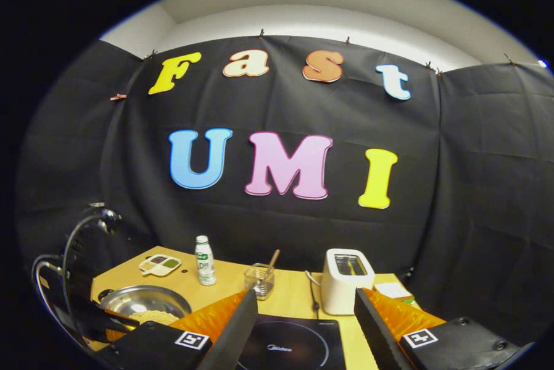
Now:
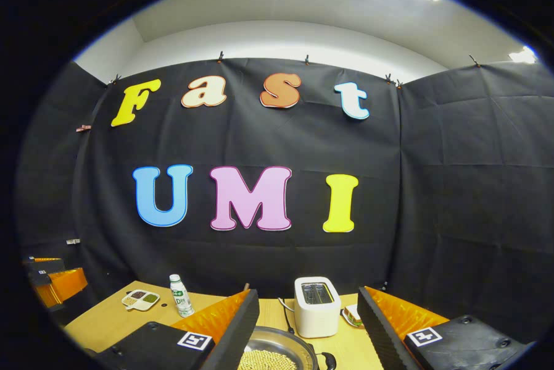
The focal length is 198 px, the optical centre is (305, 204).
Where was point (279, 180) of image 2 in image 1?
[319, 148]
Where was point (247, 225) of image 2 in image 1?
[282, 191]
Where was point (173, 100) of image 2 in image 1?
[214, 71]
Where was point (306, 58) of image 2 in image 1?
[347, 39]
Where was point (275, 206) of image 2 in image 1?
[313, 174]
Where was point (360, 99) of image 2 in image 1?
[402, 81]
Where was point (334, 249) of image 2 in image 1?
[368, 225]
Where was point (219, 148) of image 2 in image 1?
[260, 115]
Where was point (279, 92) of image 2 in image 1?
[322, 68]
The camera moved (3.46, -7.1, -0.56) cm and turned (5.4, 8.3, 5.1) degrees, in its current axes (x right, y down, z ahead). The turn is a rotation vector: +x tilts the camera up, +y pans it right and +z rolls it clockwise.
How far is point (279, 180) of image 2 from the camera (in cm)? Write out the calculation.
Match in image 1: (319, 148)
Lens distortion: too large to triangulate
Depth by eye ≈ 89.8 cm
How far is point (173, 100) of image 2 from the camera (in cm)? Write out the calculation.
Match in image 1: (214, 71)
Lens distortion: too large to triangulate
Depth by eye ≈ 71.6 cm
